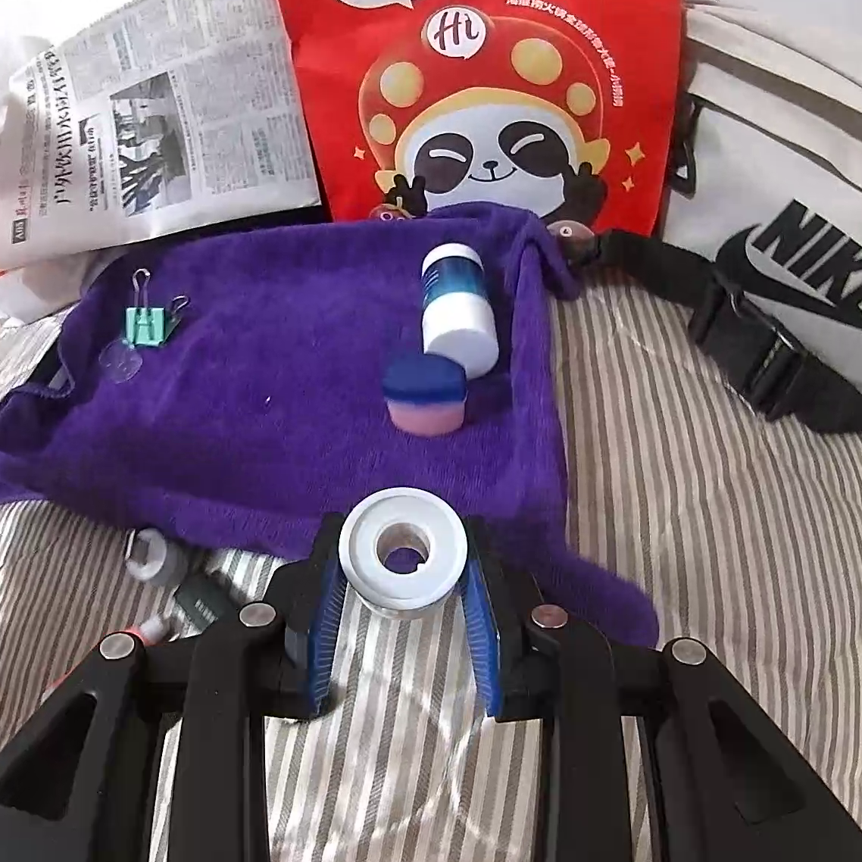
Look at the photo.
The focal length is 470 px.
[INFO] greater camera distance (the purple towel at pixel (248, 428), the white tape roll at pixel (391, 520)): purple towel
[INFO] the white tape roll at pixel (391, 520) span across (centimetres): 3
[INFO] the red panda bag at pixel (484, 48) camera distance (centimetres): 20
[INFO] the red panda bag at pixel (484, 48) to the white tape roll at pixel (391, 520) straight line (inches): 10
